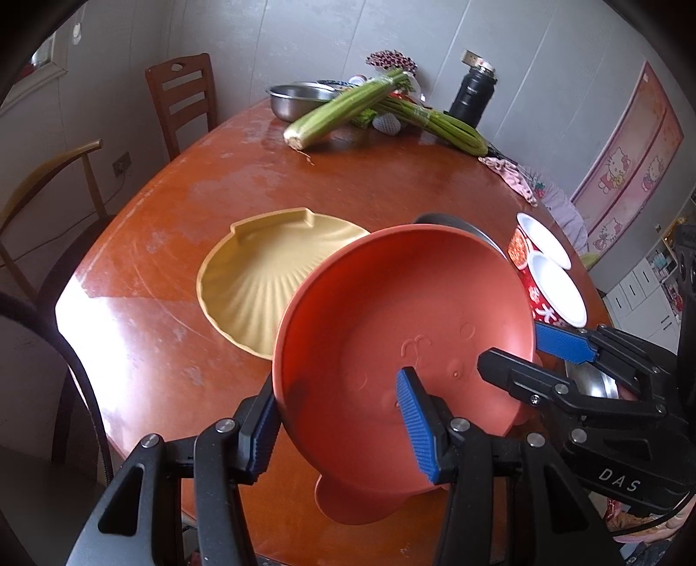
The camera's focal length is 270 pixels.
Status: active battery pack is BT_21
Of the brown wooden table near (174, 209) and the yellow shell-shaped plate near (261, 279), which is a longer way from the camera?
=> The brown wooden table.
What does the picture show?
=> Black gripper jaws with blue pads are at a red-orange dish above a brown wooden table with other dishes and green vegetables on it.
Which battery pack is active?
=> BT_21
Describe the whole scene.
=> A shiny brown table holds a yellow shell-shaped plate, red and white bowls, a metal bowl, celery-like stalks and a black flask. In front, black grippers with blue pads are at a red-orange dish. Wooden chairs stand to the left, and a pink Hello Kitty panel hangs by the pale wall on the right.
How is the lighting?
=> It is fairly bright, with a strong glare on the left side of the table.
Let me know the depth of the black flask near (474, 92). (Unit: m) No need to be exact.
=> Roughly 0.52 metres.
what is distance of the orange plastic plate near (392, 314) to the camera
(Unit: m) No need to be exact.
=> Roughly 0.14 metres.
